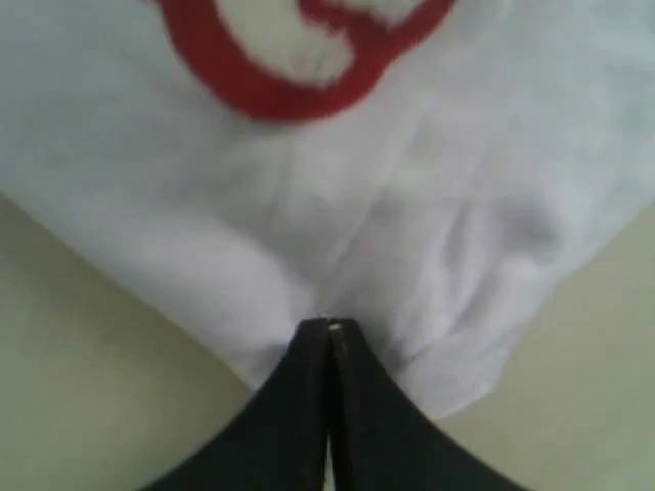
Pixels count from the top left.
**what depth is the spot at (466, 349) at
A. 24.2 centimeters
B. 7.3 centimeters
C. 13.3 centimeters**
C

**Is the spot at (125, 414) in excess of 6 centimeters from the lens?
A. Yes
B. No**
A

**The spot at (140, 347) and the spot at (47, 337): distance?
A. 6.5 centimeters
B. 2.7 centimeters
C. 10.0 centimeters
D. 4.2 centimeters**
B

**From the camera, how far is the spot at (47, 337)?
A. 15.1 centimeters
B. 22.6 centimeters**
A

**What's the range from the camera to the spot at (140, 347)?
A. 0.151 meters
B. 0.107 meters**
A

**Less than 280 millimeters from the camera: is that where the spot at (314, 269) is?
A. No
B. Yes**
B

